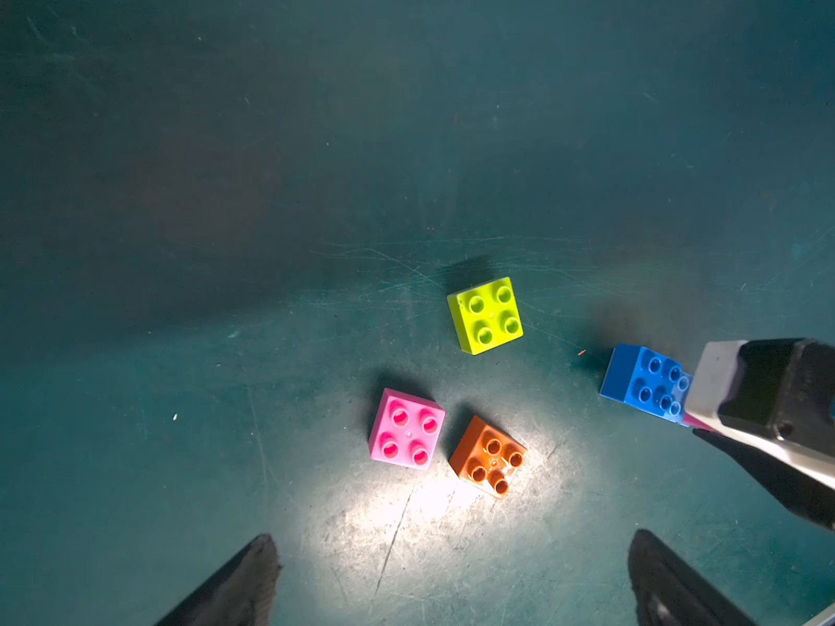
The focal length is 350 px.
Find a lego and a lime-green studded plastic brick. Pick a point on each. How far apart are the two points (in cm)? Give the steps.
Lego: at (408, 418), depth ≈ 17.8 cm
Lime-green studded plastic brick: at (481, 307), depth ≈ 18.2 cm
Gap across the image ≈ 6.5 cm
Depth gap = 18.2 − 17.8 = 0.4 cm
Total distance = √(gap across the image² + depth gap²) = √(6.5² + 0.4²) = 6.5 cm
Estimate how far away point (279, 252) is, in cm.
17.0
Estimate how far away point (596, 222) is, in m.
0.217
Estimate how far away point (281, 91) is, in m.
0.163
